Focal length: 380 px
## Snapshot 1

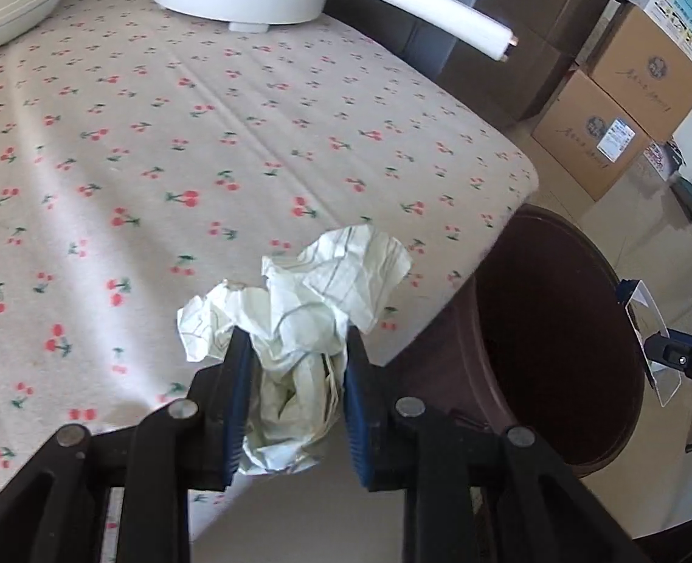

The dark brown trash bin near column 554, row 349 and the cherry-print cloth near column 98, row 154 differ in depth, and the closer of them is the cherry-print cloth.
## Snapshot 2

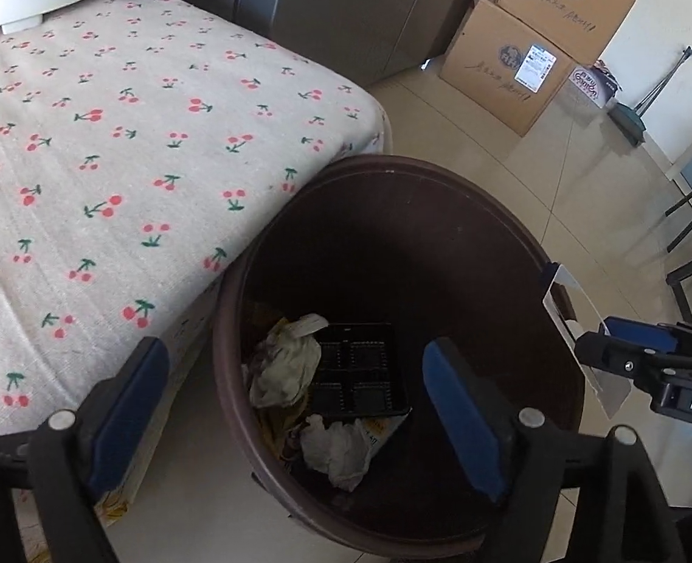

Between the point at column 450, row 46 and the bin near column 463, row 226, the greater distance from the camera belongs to the point at column 450, row 46.
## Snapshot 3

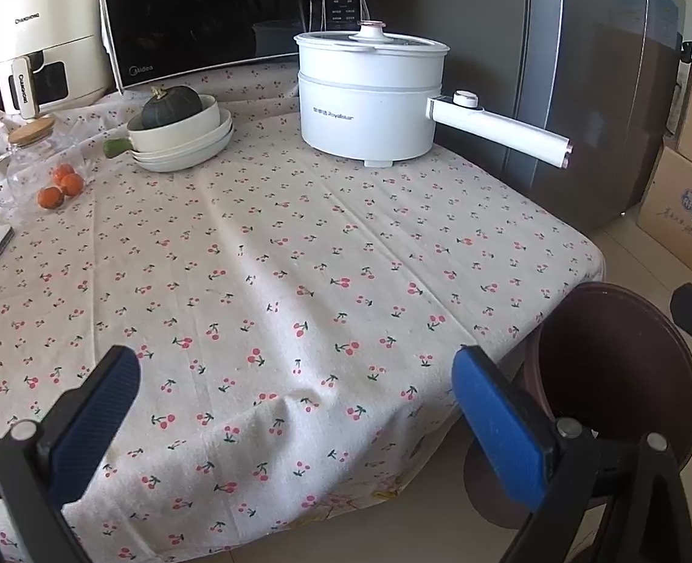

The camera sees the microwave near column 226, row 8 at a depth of 462 millimeters.
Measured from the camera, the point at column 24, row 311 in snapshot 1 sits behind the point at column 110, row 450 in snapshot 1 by 69 millimeters.
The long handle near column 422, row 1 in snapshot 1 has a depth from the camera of 284 millimeters.
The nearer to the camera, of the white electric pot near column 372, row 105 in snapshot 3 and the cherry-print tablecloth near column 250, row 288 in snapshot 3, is the cherry-print tablecloth.
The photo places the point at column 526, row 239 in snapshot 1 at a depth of 367 millimeters.
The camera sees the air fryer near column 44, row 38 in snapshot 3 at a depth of 386 millimeters.
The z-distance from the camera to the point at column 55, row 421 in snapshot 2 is 62 millimeters.
